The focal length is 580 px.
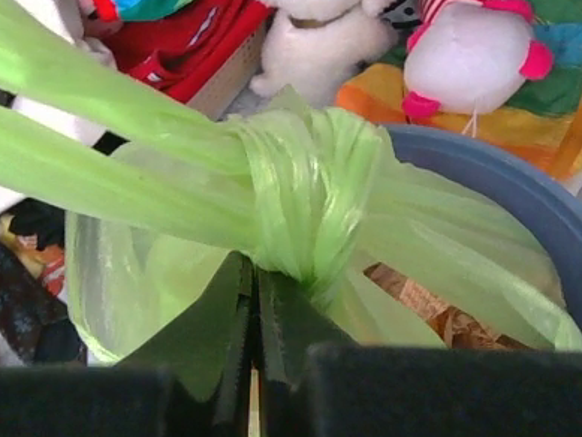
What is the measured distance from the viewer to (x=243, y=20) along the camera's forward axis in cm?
63.5

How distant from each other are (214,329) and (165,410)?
0.054 metres

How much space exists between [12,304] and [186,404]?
2.148ft

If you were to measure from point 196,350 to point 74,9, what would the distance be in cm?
62.0

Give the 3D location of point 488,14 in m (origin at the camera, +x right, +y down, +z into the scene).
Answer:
(0.194, -0.201, 0.573)

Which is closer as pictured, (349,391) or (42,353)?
(349,391)

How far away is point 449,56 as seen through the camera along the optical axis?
566mm

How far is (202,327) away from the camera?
94 millimetres

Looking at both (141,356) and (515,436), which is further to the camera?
(141,356)

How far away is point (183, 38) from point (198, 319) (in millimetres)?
595

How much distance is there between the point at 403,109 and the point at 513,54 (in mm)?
118

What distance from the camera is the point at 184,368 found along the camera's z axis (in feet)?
0.251

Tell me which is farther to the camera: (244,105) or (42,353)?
(244,105)

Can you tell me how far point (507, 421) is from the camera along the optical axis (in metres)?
0.033

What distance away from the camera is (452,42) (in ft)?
1.855

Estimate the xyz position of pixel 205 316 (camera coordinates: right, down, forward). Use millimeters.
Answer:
(-15, 17, 99)

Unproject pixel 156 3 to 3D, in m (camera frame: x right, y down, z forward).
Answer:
(-0.151, -0.241, 0.632)

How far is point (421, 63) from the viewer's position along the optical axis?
23.26 inches

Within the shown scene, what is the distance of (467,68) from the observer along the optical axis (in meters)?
0.558

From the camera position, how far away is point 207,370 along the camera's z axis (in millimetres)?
75

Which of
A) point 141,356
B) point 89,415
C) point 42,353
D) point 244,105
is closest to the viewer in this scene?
point 89,415

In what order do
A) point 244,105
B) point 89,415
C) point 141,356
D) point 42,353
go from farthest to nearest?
point 244,105 > point 42,353 > point 141,356 > point 89,415

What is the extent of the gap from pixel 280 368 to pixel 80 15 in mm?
636
